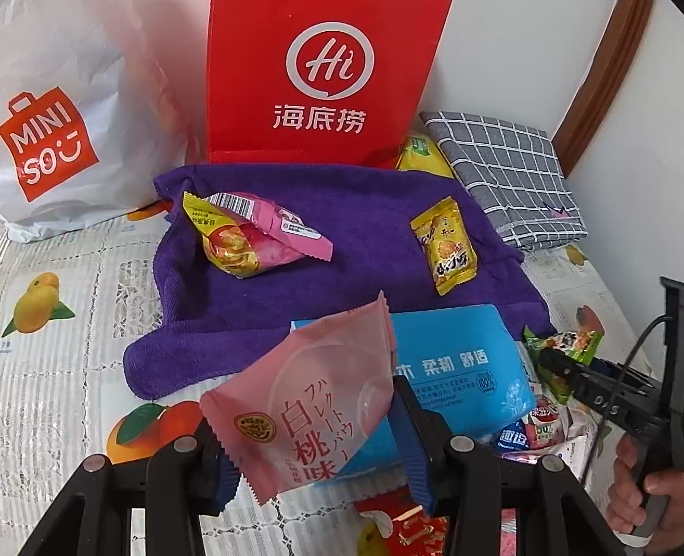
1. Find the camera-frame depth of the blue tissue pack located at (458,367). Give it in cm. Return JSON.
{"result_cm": 17.6}
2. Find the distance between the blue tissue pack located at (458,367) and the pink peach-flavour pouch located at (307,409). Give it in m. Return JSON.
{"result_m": 0.125}
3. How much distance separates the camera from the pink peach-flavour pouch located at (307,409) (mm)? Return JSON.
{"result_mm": 81}
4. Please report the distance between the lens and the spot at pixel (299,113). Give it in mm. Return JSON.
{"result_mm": 289}
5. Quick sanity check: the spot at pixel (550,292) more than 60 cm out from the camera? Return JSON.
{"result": false}
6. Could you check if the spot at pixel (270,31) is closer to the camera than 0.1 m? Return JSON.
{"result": false}
